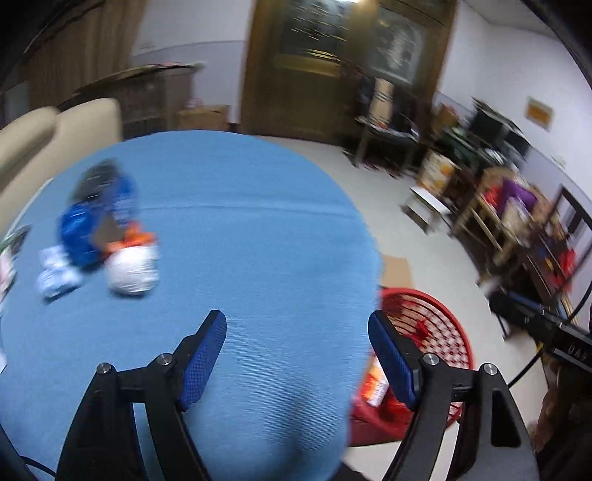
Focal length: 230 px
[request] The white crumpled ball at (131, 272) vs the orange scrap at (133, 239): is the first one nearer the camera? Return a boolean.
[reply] True
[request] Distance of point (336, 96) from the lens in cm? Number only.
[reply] 202.1
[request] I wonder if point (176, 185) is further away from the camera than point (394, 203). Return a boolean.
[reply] False
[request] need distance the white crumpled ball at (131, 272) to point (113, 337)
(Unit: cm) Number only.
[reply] 7.2
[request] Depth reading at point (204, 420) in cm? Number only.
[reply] 14.0
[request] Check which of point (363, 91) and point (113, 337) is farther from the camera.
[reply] point (363, 91)
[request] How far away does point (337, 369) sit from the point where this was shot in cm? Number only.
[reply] 19.2
